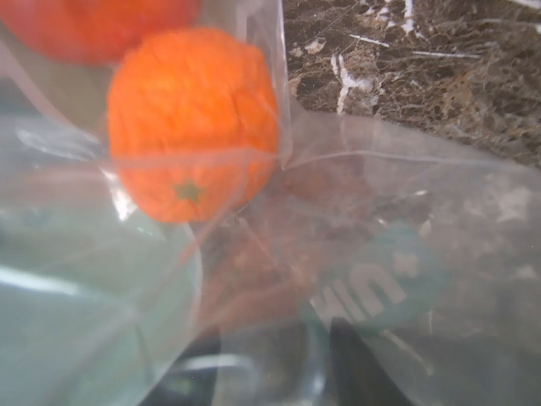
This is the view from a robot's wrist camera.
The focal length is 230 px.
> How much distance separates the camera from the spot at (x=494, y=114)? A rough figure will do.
~136 mm.
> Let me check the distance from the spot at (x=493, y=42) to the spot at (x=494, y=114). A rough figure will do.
~51 mm.
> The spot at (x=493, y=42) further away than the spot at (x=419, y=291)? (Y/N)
Y.
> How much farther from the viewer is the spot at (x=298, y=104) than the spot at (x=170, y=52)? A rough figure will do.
~79 mm.
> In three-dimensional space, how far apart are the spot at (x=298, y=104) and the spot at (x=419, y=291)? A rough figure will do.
~137 mm.
